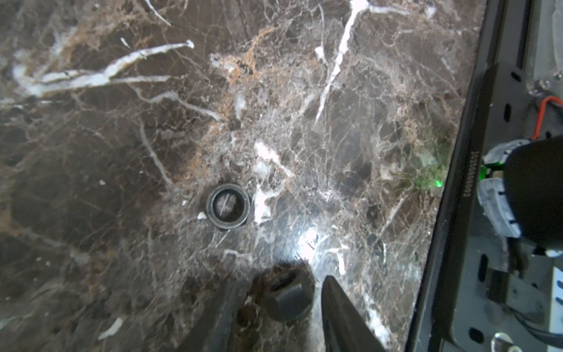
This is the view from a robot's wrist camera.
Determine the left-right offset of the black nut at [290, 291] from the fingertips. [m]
right: 0.005 m
